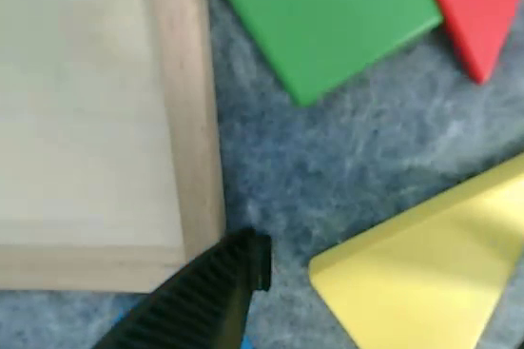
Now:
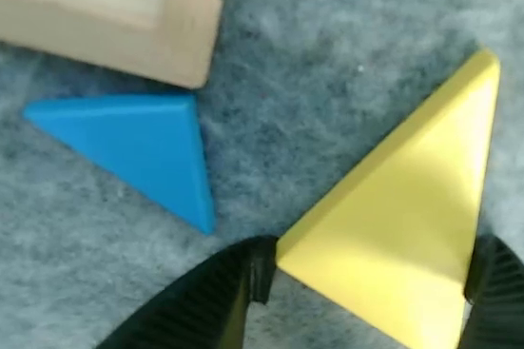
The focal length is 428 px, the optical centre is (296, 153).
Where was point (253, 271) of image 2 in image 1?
on the gripper
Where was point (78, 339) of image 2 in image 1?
out of view
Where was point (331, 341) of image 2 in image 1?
out of view
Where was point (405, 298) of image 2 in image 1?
out of view
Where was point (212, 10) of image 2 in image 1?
[214, 242]
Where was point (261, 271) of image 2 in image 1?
on the gripper
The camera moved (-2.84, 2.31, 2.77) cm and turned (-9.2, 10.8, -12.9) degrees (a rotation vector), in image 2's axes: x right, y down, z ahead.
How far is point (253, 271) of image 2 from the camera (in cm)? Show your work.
Match in image 1: it moves with the camera, so can't triangulate
Estimated depth ≈ 10.5 cm
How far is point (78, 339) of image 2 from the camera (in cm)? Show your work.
Match in image 1: out of view, so can't triangulate
Estimated depth ≈ 12.9 cm
